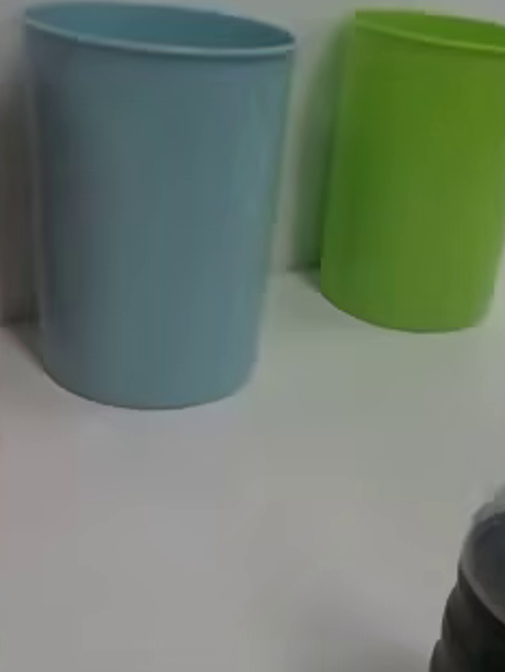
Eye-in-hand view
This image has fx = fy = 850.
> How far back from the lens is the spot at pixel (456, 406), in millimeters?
585 mm
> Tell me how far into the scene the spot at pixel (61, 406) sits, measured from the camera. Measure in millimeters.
548 mm
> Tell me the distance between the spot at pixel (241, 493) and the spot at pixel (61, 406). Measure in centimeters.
13.8 cm
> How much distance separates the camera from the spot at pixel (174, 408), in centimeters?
55.5 cm
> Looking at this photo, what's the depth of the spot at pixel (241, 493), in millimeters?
484 mm
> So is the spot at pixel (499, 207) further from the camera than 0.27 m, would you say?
yep
